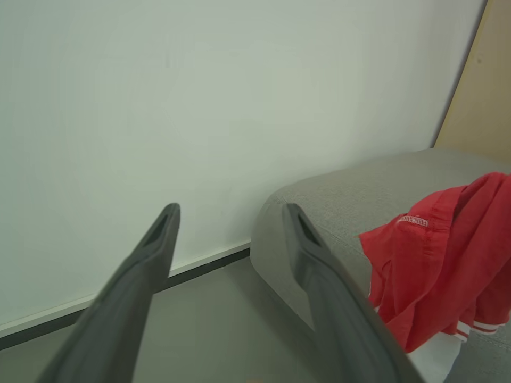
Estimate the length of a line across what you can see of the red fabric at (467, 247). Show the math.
True size ≈ 14.6 cm
Endpoints: (447, 189), (495, 327)
Apparent size = √((495 - 447)² + (327 - 189)²) = 146 px
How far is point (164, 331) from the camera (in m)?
0.614
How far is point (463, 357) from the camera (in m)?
0.316
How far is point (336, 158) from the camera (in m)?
0.917
